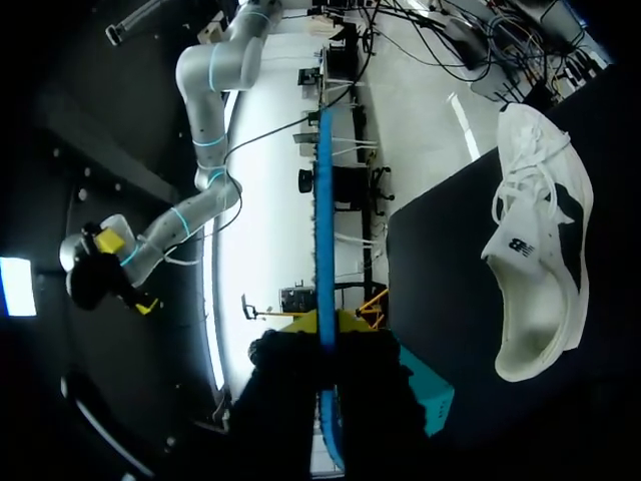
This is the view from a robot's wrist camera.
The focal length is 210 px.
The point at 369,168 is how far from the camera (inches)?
126.2

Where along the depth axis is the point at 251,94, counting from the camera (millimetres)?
3393

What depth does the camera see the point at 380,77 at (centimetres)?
231.0

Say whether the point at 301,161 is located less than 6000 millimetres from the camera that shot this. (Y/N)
Y

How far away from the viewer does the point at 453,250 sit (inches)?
13.9

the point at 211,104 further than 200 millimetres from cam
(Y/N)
Y

